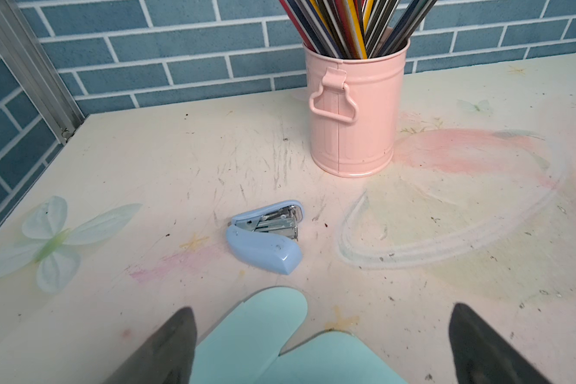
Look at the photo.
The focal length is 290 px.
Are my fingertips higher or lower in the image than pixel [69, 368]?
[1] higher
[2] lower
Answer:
[1]
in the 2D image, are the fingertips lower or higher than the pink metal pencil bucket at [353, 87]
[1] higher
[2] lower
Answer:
[2]
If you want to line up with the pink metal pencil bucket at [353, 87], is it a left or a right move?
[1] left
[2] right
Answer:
[2]
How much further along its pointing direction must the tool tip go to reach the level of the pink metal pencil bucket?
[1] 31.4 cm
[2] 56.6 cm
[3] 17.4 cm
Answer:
[3]
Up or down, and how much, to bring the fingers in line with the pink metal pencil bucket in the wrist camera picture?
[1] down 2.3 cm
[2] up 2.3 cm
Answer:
[2]
